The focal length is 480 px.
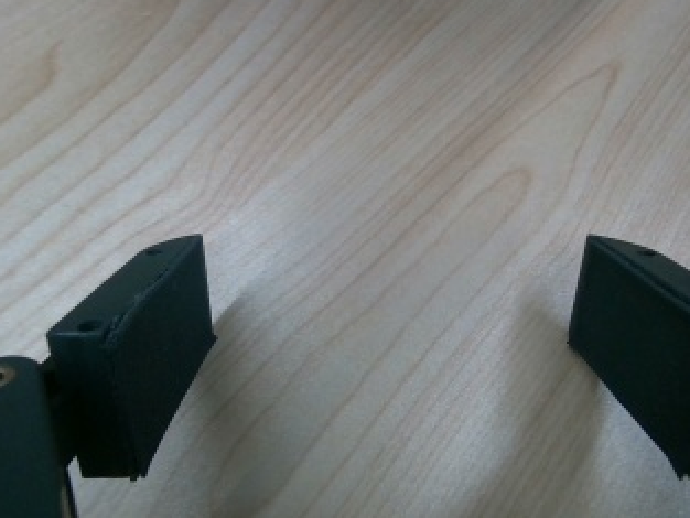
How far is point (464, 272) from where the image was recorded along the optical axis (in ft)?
0.355

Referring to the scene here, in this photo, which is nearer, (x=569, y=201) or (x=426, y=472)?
(x=426, y=472)

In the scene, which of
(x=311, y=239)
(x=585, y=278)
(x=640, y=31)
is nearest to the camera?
(x=585, y=278)

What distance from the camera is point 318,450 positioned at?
0.092 m

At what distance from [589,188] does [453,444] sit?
0.233 feet

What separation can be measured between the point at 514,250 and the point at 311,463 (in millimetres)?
64

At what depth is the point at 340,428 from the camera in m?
0.094

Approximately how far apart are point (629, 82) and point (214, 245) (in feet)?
0.400

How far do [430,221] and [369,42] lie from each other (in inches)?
2.49

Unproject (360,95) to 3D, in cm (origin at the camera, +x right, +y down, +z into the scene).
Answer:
(0.4, -4.5, 13.2)

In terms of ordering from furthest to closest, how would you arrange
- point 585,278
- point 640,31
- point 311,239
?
point 640,31 > point 311,239 > point 585,278

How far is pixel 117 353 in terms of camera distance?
0.061m

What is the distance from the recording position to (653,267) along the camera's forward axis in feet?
0.245

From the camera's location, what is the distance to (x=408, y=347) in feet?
0.331

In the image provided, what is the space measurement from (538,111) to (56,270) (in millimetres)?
128

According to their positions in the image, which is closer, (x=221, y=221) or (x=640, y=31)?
(x=221, y=221)

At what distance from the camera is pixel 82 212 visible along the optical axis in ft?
0.387

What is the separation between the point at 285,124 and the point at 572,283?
3.22 inches

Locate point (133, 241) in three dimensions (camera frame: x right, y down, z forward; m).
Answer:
(-0.050, -0.004, 0.114)

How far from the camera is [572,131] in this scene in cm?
12.5

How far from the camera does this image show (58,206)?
11.9cm

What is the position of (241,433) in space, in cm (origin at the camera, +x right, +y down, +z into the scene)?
(-2.0, 3.4, 9.4)

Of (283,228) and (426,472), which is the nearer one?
(426,472)
